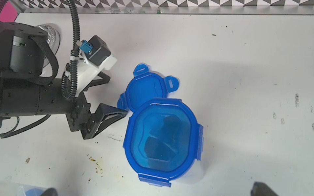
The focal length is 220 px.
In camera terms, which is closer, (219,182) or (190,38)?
(219,182)

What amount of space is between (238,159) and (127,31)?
341 mm

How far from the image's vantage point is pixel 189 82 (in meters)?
0.423

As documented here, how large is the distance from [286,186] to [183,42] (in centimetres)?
28.1

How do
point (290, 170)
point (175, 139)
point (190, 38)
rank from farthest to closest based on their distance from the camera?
point (190, 38) → point (290, 170) → point (175, 139)

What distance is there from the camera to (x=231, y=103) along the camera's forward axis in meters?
0.387

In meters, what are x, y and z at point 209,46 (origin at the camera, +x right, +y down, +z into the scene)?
(0.104, -0.099, 0.441)

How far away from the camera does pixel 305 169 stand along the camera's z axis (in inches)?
12.92

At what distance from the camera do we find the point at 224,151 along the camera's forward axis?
362 millimetres

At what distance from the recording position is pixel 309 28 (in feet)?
1.338

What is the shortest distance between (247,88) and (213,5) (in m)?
0.196

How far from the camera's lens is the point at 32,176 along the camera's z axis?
43.1 centimetres

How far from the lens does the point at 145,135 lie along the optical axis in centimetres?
25.8

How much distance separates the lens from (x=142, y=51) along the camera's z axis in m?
0.481

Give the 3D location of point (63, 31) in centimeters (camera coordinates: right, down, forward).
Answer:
(-26.1, -17.6, 58.6)

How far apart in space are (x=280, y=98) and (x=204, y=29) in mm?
186

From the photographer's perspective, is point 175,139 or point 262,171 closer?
point 175,139

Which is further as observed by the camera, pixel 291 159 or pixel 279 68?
pixel 279 68

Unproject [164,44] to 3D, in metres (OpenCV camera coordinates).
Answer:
(0.017, -0.112, 0.471)

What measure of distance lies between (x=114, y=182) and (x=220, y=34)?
13.03 inches

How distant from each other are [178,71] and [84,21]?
0.313 metres

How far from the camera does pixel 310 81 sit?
1.217ft

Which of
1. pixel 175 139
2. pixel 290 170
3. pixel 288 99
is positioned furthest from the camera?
pixel 288 99
